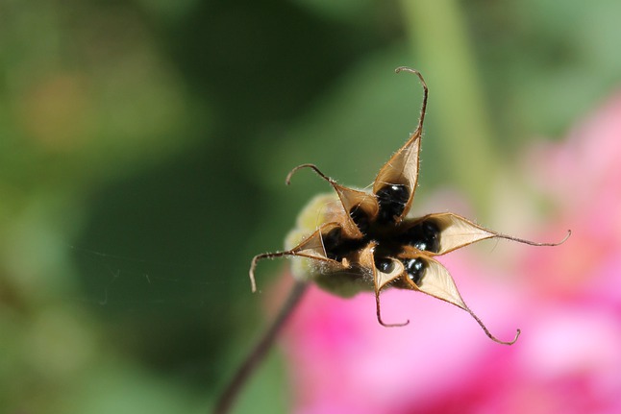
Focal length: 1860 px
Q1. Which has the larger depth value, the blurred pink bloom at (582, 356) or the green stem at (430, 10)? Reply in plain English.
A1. From the camera's viewpoint, the farther of the blurred pink bloom at (582, 356) and the green stem at (430, 10) is the green stem.

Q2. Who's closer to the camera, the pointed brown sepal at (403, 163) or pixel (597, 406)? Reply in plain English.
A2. Comparing the pointed brown sepal at (403, 163) with pixel (597, 406), the nearer to the camera is the pointed brown sepal at (403, 163).

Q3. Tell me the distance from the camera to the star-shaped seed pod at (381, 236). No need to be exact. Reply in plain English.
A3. The star-shaped seed pod at (381, 236) lies at roughly 130 millimetres from the camera.

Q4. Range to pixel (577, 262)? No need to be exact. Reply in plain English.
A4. Pixel (577, 262) has a depth from the camera of 205 millimetres.

